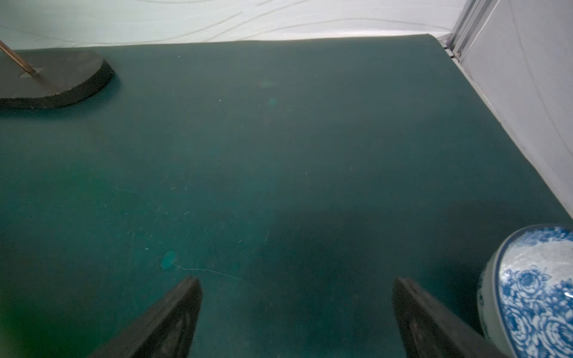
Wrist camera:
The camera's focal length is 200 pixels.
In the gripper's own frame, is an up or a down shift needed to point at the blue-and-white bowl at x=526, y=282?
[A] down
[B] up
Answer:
A
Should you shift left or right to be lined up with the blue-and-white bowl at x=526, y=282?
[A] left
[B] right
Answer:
B
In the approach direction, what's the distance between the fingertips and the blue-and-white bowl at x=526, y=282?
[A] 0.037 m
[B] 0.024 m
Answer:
B
